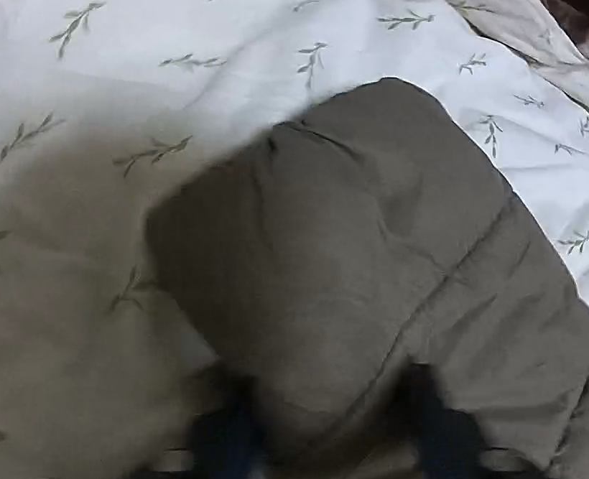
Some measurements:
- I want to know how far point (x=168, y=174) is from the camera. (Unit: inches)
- I'd estimate 5.5 in.
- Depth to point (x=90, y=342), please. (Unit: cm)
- The camera is 11.1 cm from point (x=90, y=342).
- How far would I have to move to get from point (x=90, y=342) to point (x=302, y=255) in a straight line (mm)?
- Best guess: 64 mm.
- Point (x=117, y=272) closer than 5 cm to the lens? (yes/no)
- No.
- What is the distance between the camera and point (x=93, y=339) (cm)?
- 11.2 cm.
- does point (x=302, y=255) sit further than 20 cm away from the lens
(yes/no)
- No.
